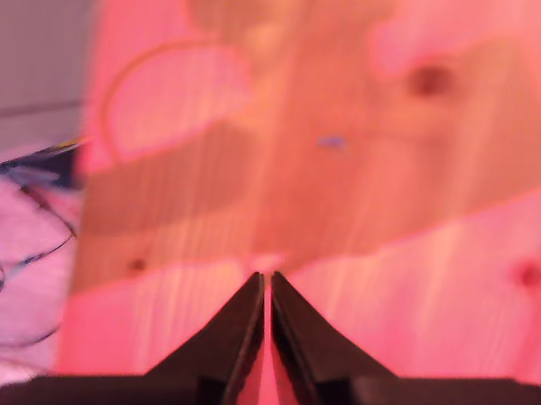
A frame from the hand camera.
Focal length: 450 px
Question: ok so the spot at pixel (180, 245) and the spot at pixel (345, 367), which one is further away from the camera in this shot
Answer: the spot at pixel (180, 245)

Question: Estimate the camera's range to the spot at pixel (264, 46). No need to be exact.
Answer: 20 cm

Question: I want to know how far the blurred blue fleck @ (332, 140) is from the camera. No need to be exact.
Answer: 21 cm

Question: What depth does the camera see the spot at pixel (321, 352) at? No need to be exact.
Answer: 9 cm

Question: Checking: how far is the blurred blue fleck @ (332, 140) from the spot at pixel (180, 245)? No need to be exact.
Answer: 9 cm

Question: How far into the scene is the spot at pixel (332, 44), counting from the camera? No need to be exact.
Answer: 20 cm

Question: Looking at this photo, what's the depth of the spot at pixel (535, 347)? No need to be exact.
Answer: 23 cm

